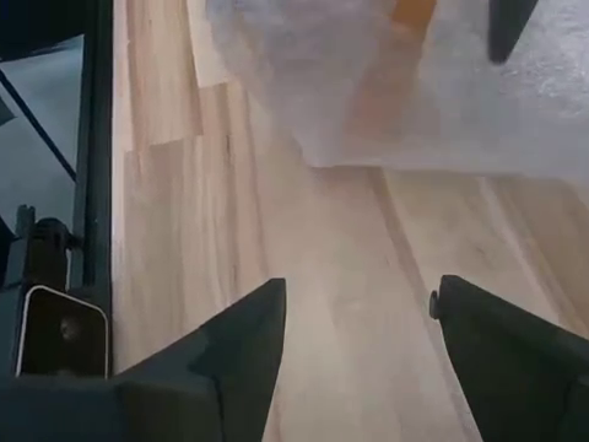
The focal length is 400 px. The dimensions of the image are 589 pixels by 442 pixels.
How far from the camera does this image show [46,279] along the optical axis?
162 mm

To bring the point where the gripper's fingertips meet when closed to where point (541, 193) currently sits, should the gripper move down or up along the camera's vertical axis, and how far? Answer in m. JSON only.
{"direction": "up", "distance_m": 0.032}

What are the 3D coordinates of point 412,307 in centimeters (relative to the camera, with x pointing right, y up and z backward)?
(5.1, -3.8, -17.0)

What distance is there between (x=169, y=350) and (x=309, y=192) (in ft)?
0.472

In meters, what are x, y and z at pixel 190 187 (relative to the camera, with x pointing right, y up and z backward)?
(-0.054, 0.018, -0.213)

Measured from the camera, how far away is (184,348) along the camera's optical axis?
0.067 meters

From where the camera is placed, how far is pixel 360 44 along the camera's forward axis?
246 mm

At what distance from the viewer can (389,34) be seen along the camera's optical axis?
24.8cm

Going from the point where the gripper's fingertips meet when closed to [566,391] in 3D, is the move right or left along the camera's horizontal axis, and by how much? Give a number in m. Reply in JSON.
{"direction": "right", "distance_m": 0.023}

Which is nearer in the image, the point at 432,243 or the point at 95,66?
the point at 432,243

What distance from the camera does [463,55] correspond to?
23.3 cm

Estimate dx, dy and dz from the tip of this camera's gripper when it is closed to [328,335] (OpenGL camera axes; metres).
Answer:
(-0.003, -0.030, -0.061)

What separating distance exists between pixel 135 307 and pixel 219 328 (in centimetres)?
12.8

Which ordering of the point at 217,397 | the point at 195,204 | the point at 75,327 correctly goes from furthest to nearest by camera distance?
1. the point at 195,204
2. the point at 75,327
3. the point at 217,397

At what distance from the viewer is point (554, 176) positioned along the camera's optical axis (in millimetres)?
189

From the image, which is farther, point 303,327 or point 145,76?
point 145,76

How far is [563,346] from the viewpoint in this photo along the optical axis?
6.3 centimetres

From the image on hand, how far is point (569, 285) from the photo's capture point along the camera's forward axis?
164 millimetres

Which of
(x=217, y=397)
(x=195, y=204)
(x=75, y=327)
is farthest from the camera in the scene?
(x=195, y=204)

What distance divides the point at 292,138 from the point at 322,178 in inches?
1.23

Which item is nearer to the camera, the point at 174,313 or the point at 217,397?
the point at 217,397

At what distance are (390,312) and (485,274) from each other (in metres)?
0.046

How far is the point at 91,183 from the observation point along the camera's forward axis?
22.1 cm

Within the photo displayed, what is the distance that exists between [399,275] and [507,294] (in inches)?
1.84

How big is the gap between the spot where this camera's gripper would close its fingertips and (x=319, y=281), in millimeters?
73

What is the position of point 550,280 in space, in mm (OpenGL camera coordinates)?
(112, -26, -167)

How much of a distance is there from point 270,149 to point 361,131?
5.0 centimetres
